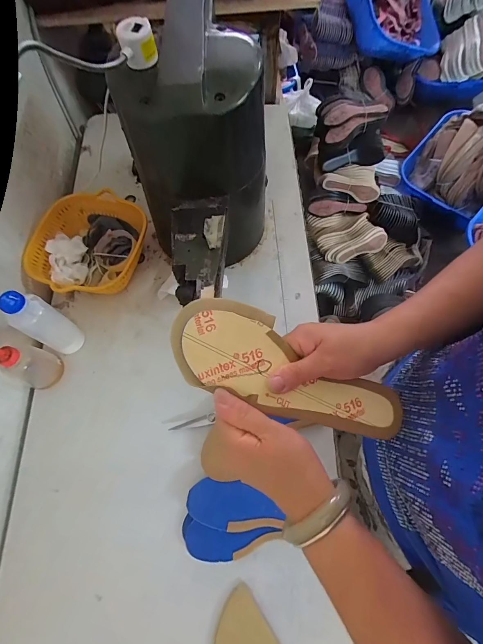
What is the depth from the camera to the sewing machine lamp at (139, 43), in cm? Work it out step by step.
Edge pixels: (129, 17), (145, 70)
True size across the line of sight: about 6.3 cm
Apparent size = sqrt((145 - 129)^2 + (70 - 17)^2) = 55 px
Focal length: about 320 px
Distance = focal length * true size / apparent size = 320 * 6.3 / 55 = 36.7 cm
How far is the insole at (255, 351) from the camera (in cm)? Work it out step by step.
Edge pixels: (171, 328), (401, 417)
True size across the line of sight: about 23.1 cm
Apparent size = sqrt((401 - 171)^2 + (417 - 328)^2) = 247 px
Distance = focal length * true size / apparent size = 320 * 23.1 / 247 = 29.9 cm
